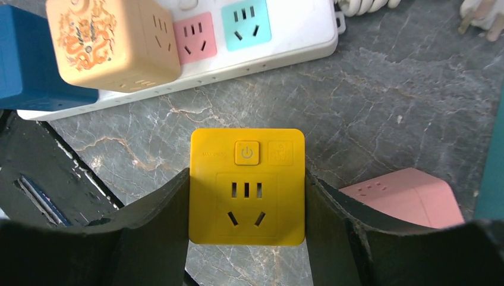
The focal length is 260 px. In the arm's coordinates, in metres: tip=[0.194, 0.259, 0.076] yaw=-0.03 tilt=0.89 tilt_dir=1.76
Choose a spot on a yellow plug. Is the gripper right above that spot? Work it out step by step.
Yellow plug: pixel (247, 161)
Where the gripper would land: (248, 172)
Offset right in the image ≈ 0.006 m
Offset up in the image ≈ 0.009 m
Image right, in the arm's axes = (cos(yaw), sin(yaw)) = (cos(-0.03), sin(-0.03)) = (1.000, -0.030)
Image up, in the arm's axes = (-sin(yaw), cos(yaw)) = (0.030, 1.000)
Move = offset right · image right + offset up · image up = 0.006 · (1.000, -0.030) + 0.009 · (0.030, 1.000) = (0.006, 0.009) m
Target = tip + move = (0.194, 0.259) + (0.006, 0.009) = (0.200, 0.268) m
Length of the move = √(0.006² + 0.009²) = 0.011 m
Lined up (within 0.02 m)? 0.011 < 0.02, so yes
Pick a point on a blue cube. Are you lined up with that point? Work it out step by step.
Blue cube: pixel (34, 89)
Where the gripper would land: (248, 172)
Offset right in the image ≈ -0.146 m
Offset up in the image ≈ 0.053 m
Image right, in the arm's axes = (cos(yaw), sin(yaw)) = (cos(-0.03), sin(-0.03)) = (1.000, -0.030)
Image up, in the arm's axes = (-sin(yaw), cos(yaw)) = (0.030, 1.000)
Move = offset right · image right + offset up · image up = -0.146 · (1.000, -0.030) + 0.053 · (0.030, 1.000) = (-0.144, 0.057) m
Target = tip + move = (0.194, 0.259) + (-0.144, 0.057) = (0.050, 0.316) m
Length of the move = √((-0.144)² + 0.057²) = 0.155 m
Lined up (within 0.02 m)? 0.155 ≥ 0.02, so no
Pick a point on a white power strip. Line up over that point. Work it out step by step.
White power strip: pixel (303, 42)
Where the gripper would land: (248, 172)
Offset right in the image ≈ 0.029 m
Offset up in the image ≈ 0.085 m
Image right, in the arm's axes = (cos(yaw), sin(yaw)) = (cos(-0.03), sin(-0.03)) = (1.000, -0.030)
Image up, in the arm's axes = (-sin(yaw), cos(yaw)) = (0.030, 1.000)
Move = offset right · image right + offset up · image up = 0.029 · (1.000, -0.030) + 0.085 · (0.030, 1.000) = (0.032, 0.084) m
Target = tip + move = (0.194, 0.259) + (0.032, 0.084) = (0.226, 0.343) m
Length of the move = √(0.032² + 0.084²) = 0.090 m
Already lined up (within 0.02 m)? 0.090 ≥ 0.02, so no
